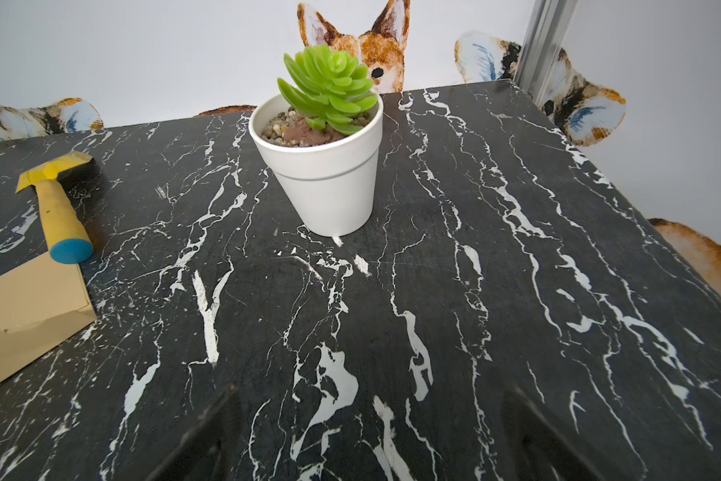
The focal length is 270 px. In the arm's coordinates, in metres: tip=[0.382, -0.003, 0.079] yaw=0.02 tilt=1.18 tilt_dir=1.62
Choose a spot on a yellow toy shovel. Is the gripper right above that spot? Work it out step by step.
Yellow toy shovel: at (58, 204)
Spot straight below the gripper: (382, 430)
Error right in the image: about -0.282 m
Error up in the image: about 0.153 m
Image right, in the arm's axes = (cos(yaw), sin(yaw)) = (cos(0.02), sin(0.02)) = (1.000, 0.020)
Image up, in the arm's axes = (-sin(yaw), cos(yaw)) = (-0.020, 1.000)
Move = error right * image right + error up * image up = -0.282 * (1.000, 0.020) + 0.153 * (-0.020, 1.000) = (-0.285, 0.147) m
Goal = tip + move = (0.382, -0.003) + (-0.285, 0.147) = (0.097, 0.144) m
Length of the move = sqrt((-0.285)^2 + 0.147^2) = 0.321 m
Lined up (within 0.02 m)? 0.321 >= 0.02, so no
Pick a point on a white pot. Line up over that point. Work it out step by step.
White pot: at (328, 166)
Spot straight below the gripper: (382, 430)
Error right in the image: about -0.029 m
Error up in the image: about 0.120 m
Image right, in the arm's axes = (cos(yaw), sin(yaw)) = (cos(0.02), sin(0.02)) = (1.000, 0.020)
Image up, in the arm's axes = (-sin(yaw), cos(yaw)) = (-0.020, 1.000)
Move = error right * image right + error up * image up = -0.029 * (1.000, 0.020) + 0.120 * (-0.020, 1.000) = (-0.031, 0.119) m
Goal = tip + move = (0.382, -0.003) + (-0.031, 0.119) = (0.351, 0.116) m
Length of the move = sqrt((-0.031)^2 + 0.119^2) = 0.123 m
Lined up already (within 0.02 m)? 0.123 >= 0.02, so no
